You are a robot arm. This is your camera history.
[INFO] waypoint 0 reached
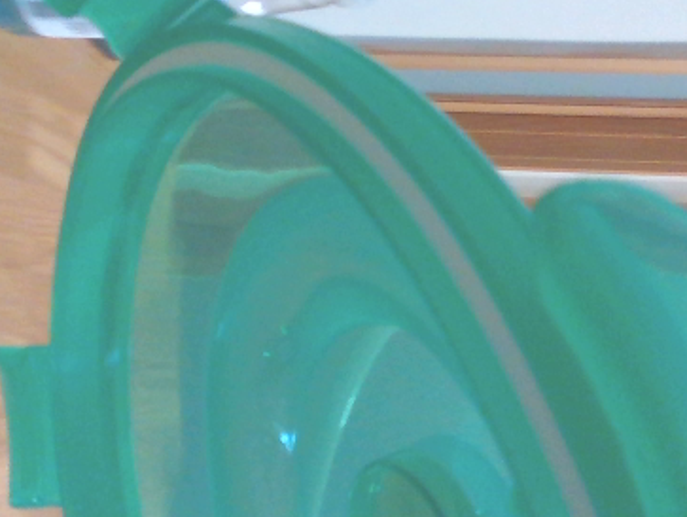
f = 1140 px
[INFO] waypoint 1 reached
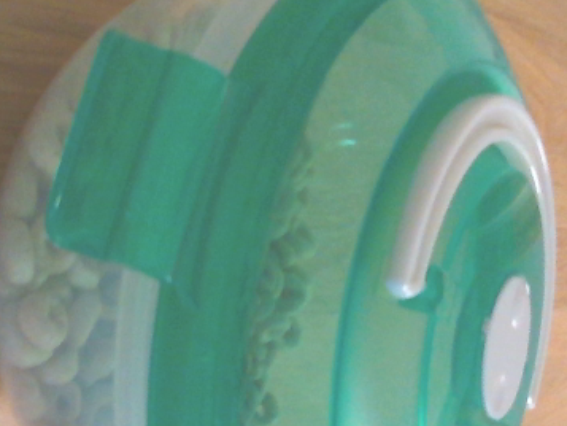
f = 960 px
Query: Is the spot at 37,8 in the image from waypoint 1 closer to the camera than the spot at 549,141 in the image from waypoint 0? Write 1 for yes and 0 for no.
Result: 1
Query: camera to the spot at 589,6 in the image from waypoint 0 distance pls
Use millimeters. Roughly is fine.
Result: 1100
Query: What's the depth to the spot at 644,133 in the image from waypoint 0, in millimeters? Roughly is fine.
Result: 1964
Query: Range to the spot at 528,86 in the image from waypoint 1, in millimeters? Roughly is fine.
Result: 566
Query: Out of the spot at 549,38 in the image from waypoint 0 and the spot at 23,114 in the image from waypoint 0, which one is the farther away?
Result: spot at 549,38 in the image from waypoint 0
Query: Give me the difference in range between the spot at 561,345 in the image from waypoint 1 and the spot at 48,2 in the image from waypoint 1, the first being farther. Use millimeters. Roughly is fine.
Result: 451
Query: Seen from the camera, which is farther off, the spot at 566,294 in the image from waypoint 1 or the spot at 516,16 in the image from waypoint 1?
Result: spot at 566,294 in the image from waypoint 1
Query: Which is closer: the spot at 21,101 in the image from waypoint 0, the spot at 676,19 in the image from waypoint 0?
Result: spot at 21,101 in the image from waypoint 0
